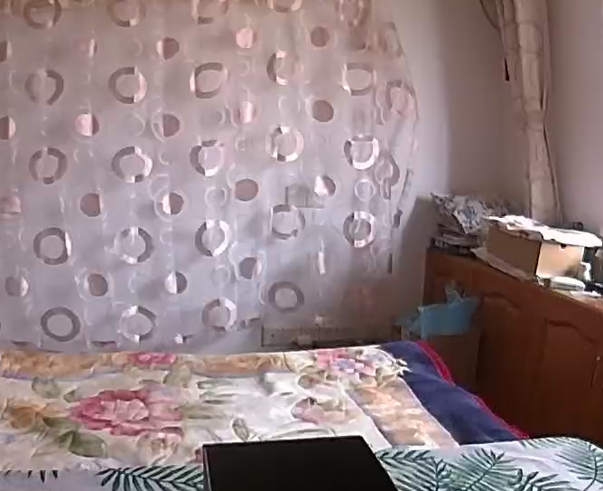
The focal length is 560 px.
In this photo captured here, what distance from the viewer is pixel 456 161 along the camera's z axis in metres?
2.478

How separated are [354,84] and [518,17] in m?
0.794

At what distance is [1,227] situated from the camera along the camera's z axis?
194.7 cm

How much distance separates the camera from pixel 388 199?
2.384 metres

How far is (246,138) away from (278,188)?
237mm

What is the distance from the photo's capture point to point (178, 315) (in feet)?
7.213

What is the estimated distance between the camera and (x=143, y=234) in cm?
212.4

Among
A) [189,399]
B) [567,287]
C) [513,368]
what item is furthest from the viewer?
[513,368]

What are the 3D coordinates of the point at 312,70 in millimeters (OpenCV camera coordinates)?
(68, -733, 2237)

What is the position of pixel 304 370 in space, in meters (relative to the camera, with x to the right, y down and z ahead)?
(0.010, 0.338, 1.494)

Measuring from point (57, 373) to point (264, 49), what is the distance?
150.0cm

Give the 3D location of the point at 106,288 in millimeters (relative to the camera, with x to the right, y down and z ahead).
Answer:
(-765, 154, 2098)

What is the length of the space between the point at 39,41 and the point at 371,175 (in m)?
1.438

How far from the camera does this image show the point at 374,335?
2.393 meters

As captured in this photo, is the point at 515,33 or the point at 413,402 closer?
the point at 413,402

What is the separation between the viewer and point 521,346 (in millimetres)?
1843

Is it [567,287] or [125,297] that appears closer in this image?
[567,287]

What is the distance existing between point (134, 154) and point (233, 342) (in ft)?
2.853

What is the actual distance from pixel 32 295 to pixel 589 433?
2060 millimetres

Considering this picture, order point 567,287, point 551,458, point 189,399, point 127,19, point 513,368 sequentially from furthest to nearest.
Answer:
point 127,19 > point 513,368 > point 567,287 > point 189,399 > point 551,458

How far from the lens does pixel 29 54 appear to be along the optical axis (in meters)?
1.910

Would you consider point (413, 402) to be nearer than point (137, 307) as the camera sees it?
Yes

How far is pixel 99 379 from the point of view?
4.405 ft
